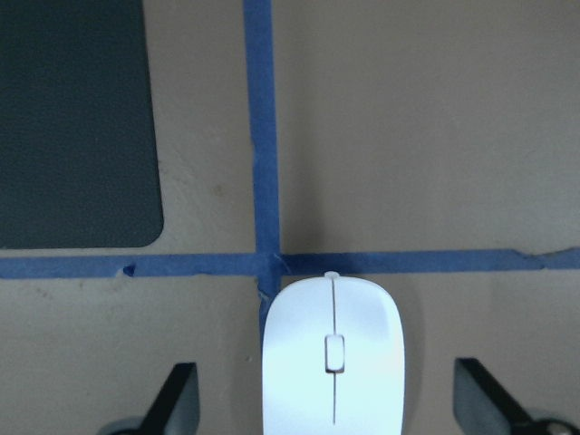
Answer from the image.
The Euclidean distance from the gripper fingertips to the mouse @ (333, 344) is 10 millimeters.
